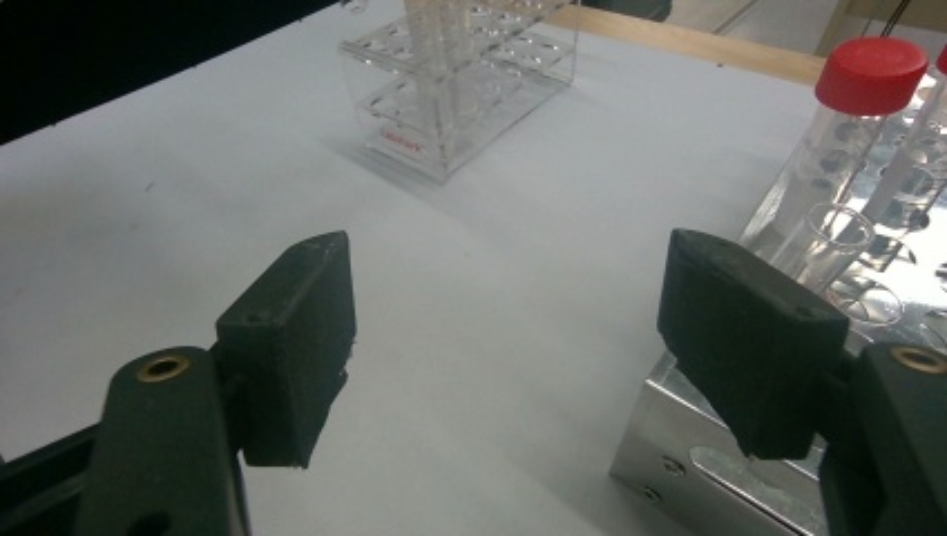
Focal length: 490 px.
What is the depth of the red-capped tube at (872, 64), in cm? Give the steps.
Physical size ≈ 2.1 cm
Endpoints: (872, 36), (872, 115)
Apparent size = 115 - 36 = 79 px
Depth = focal length · physical size / apparent size = 490 · 2.1 / 79 = 13.0 cm
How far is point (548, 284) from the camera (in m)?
0.25
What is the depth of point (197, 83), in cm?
43.6
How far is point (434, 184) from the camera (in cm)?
31.6
